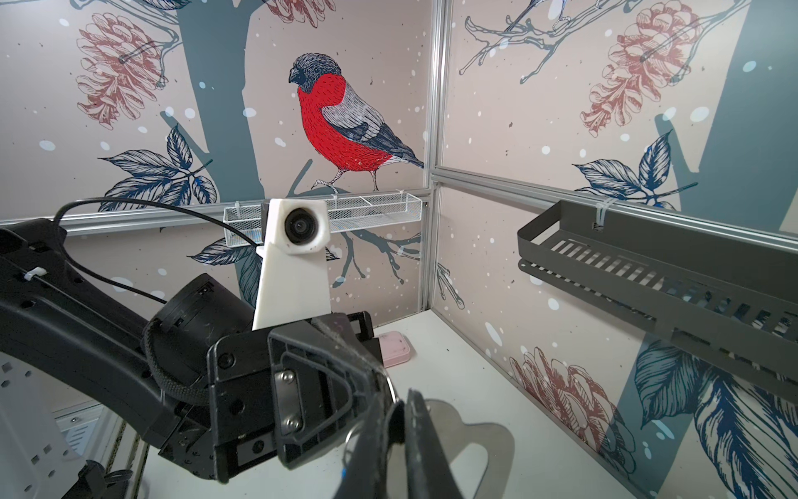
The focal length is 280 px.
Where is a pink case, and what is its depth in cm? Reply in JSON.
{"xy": [395, 347], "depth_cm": 72.0}
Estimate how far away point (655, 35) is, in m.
0.393
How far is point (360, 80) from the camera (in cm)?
66.7
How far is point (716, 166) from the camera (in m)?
0.363
